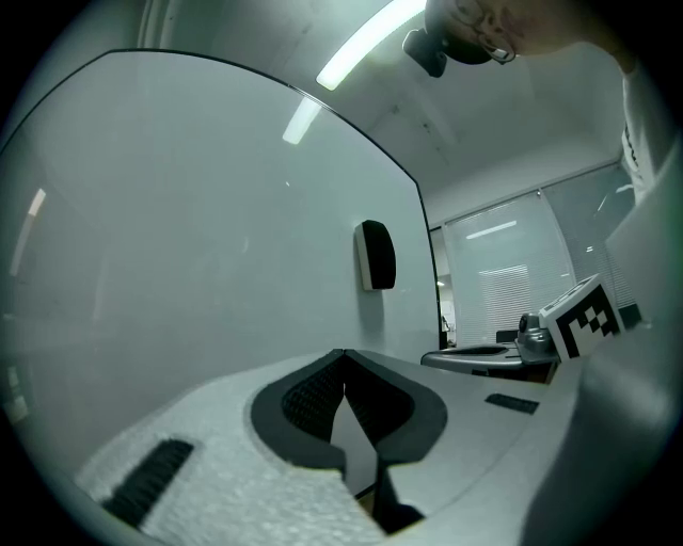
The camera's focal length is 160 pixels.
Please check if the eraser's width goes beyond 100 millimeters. no
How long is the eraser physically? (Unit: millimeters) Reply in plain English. Best guess, 108 millimeters.
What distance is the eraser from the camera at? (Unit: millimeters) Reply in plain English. About 238 millimeters from the camera.
